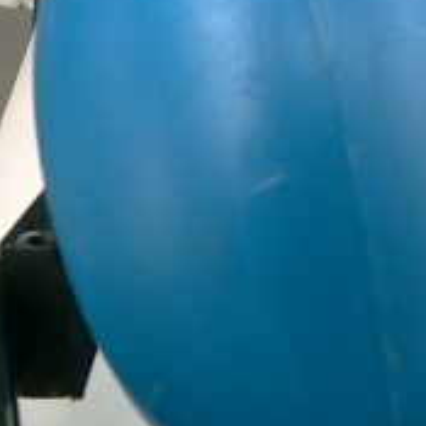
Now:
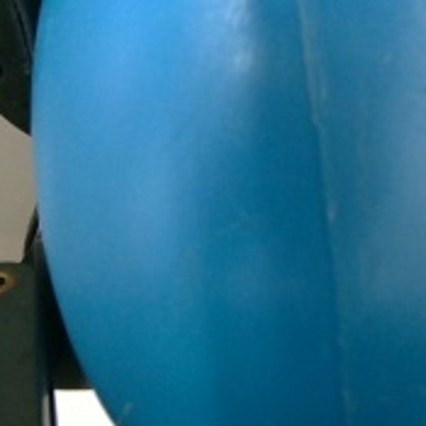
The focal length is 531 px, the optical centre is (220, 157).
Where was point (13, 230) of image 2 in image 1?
hidden
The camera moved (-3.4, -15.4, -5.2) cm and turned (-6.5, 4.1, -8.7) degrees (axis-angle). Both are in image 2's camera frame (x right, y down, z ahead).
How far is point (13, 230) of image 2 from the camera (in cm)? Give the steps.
Same point in image 1: hidden, so can't triangulate
Depth by eye ≈ 110.8 cm
